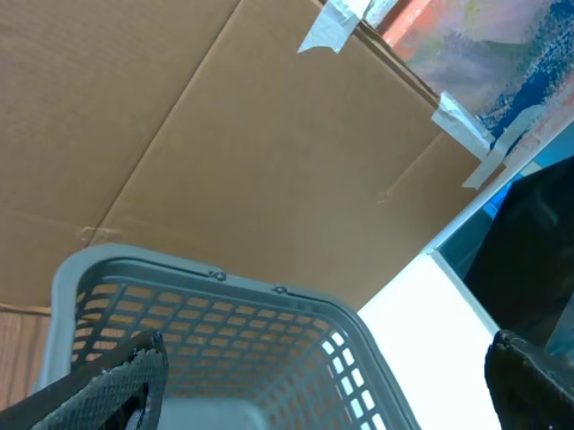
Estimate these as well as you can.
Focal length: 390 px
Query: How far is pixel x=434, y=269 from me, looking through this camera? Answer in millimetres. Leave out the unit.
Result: 819
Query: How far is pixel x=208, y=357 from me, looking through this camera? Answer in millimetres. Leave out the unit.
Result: 552
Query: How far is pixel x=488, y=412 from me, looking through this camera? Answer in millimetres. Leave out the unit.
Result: 651
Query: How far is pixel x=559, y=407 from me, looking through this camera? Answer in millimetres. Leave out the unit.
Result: 63
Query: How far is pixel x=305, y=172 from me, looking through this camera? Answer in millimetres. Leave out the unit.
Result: 581
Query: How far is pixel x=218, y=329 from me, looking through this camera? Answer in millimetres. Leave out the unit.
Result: 527
